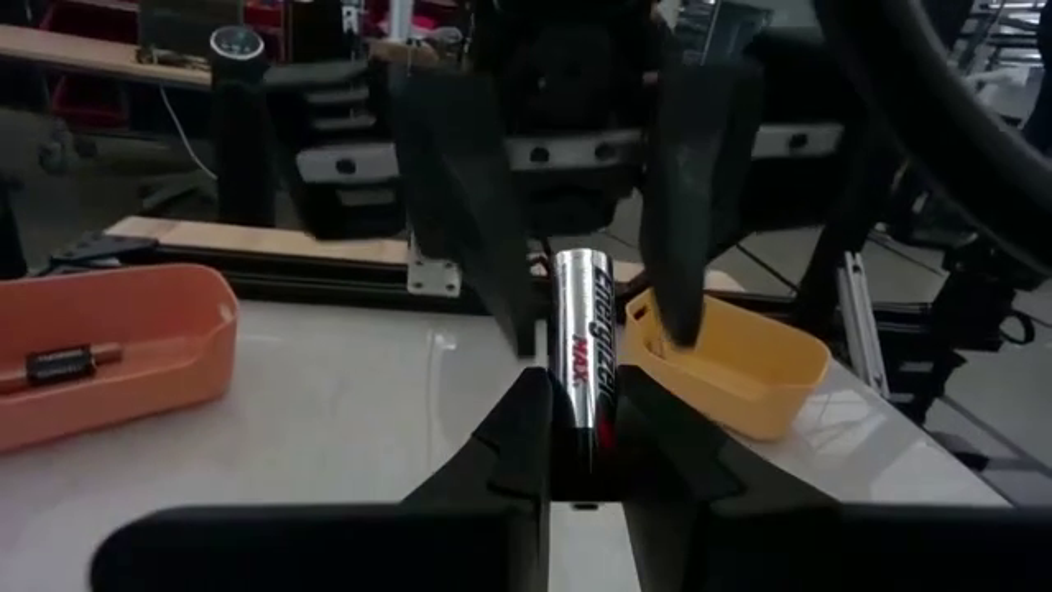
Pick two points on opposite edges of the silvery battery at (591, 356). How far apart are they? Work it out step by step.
Actual size ≈ 1.3 cm
Edges: (549, 356), (615, 356)
Size in the image = 615 - 549 = 66 px
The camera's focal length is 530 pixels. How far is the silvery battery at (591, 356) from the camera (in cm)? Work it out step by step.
Distance = focal length * actual size / size in the image = 530 * 1.3 / 66 = 10.4 cm
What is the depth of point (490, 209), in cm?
12.7
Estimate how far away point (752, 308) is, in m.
0.625
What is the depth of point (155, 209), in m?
2.651
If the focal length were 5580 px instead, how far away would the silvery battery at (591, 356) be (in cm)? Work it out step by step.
Distance = focal length * actual size / size in the image = 5580 * 1.3 / 66 = 109.9 cm
